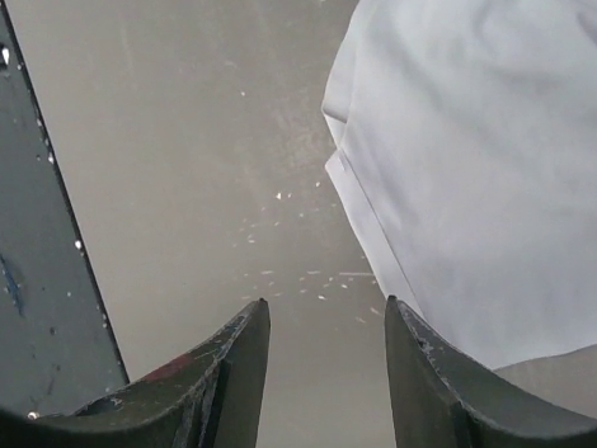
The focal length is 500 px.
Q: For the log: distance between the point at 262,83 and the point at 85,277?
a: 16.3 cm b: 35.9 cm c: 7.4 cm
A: a
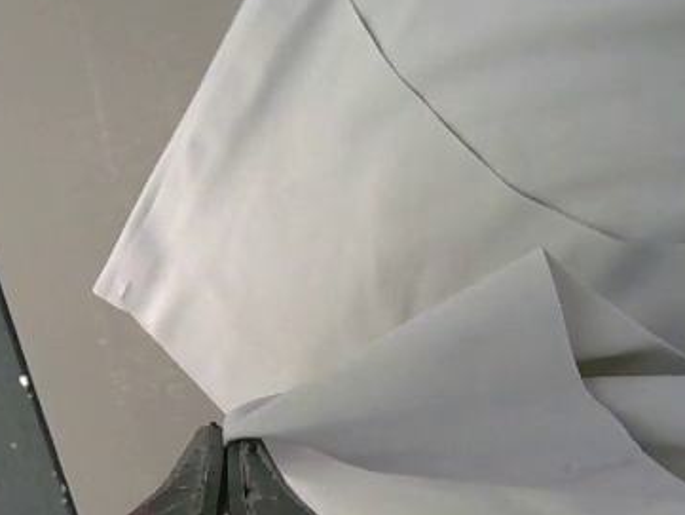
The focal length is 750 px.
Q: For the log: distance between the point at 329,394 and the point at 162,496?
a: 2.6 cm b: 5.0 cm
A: b
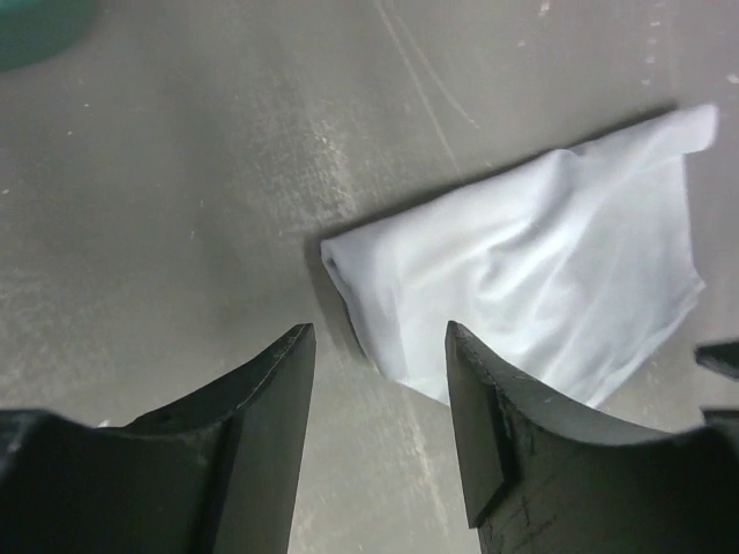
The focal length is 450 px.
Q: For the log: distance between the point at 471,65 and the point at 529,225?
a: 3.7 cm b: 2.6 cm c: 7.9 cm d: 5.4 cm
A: c
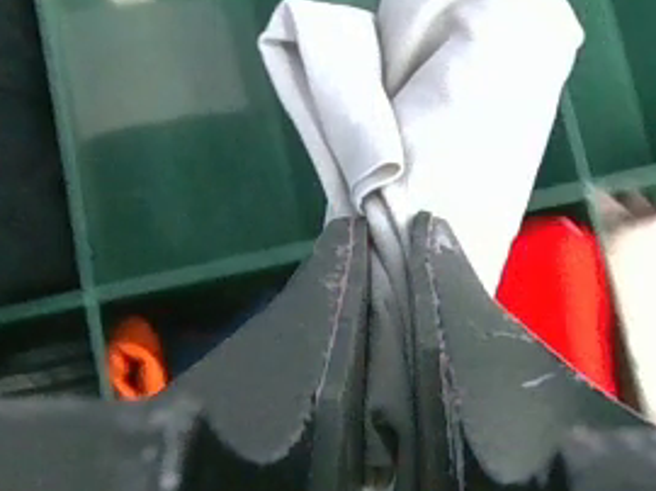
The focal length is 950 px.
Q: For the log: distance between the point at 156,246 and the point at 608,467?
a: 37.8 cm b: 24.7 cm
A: b
